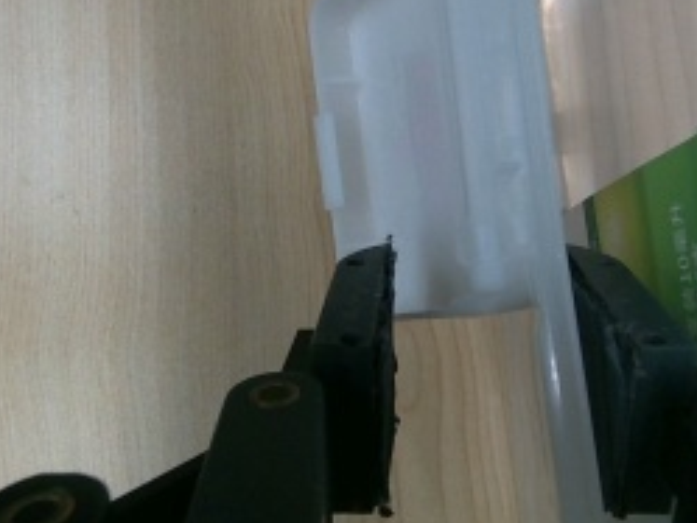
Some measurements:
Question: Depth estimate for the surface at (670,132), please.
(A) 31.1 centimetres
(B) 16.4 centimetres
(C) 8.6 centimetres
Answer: B

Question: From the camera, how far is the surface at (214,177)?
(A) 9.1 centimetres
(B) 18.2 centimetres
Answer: B

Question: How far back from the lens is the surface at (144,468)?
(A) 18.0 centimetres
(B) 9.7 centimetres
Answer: A

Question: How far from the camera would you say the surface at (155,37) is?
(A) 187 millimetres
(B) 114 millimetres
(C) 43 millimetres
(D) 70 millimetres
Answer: A

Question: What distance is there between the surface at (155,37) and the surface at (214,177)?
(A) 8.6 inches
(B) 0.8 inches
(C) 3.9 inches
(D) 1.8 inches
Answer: D

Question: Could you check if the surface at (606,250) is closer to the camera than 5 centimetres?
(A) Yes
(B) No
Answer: B

